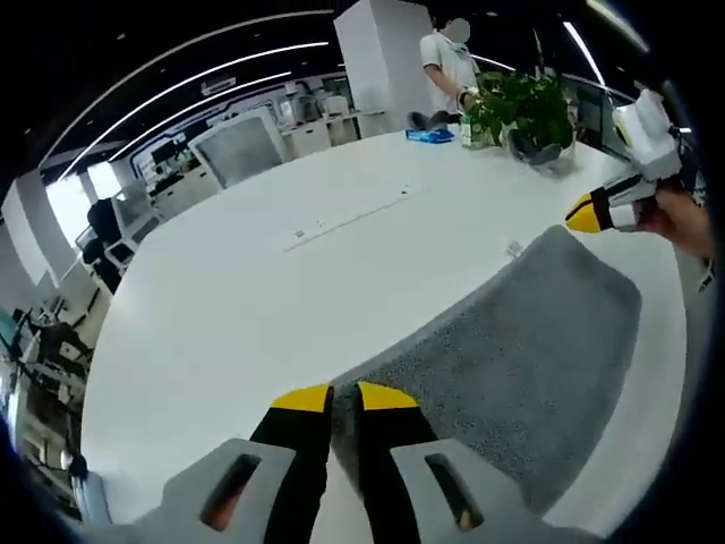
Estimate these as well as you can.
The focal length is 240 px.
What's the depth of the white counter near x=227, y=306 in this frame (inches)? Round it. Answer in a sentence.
The depth at the white counter near x=227, y=306 is 11 inches.
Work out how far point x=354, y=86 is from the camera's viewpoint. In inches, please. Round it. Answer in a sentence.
From where the picture was taken, point x=354, y=86 is about 116 inches away.
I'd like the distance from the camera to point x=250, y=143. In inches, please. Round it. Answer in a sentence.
The camera is separated from point x=250, y=143 by 34 inches.
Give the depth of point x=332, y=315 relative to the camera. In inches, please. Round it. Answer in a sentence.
The estimated depth of point x=332, y=315 from the camera is 9 inches.
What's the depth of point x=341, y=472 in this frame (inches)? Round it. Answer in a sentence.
From the lens, point x=341, y=472 is about 5 inches away.
